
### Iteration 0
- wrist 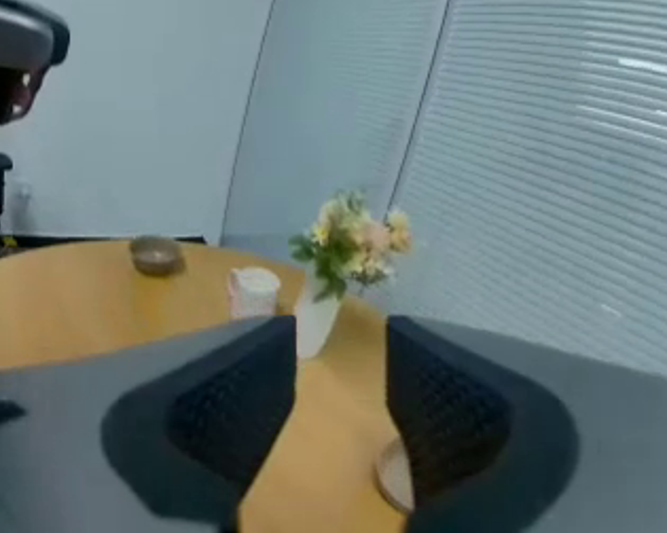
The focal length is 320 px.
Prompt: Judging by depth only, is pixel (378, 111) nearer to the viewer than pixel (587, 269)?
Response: no


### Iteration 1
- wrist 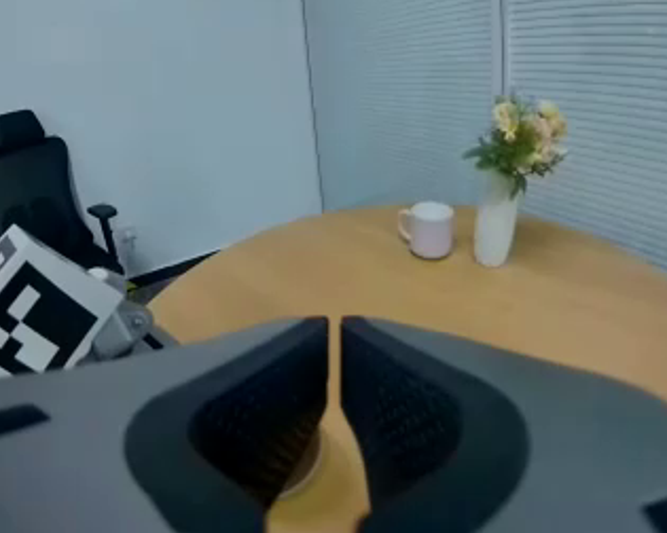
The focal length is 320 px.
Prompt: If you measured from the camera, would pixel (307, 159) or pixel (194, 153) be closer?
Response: That would be pixel (194, 153).

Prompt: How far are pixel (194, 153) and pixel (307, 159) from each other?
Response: approx 66.0 centimeters

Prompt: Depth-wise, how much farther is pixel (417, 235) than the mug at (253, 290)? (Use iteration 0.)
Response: Close to 25.9 centimeters.

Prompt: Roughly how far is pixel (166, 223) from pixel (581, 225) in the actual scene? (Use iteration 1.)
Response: About 183.1 centimeters apart.

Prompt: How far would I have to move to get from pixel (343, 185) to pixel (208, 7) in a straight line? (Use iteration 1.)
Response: approx 118.7 centimeters

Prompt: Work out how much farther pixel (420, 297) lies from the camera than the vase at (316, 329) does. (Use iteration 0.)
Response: The gap is 29.8 centimeters.

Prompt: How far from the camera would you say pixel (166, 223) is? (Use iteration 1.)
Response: It's about 164.3 centimeters away.

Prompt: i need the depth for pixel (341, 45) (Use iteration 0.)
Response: Approximately 91.7 centimeters.

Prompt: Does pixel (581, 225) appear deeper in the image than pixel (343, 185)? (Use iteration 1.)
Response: no

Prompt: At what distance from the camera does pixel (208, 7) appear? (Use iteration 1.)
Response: 117.1 centimeters, roughly.

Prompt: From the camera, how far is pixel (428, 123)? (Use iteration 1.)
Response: Pixel (428, 123) sits about 100.8 centimeters away.

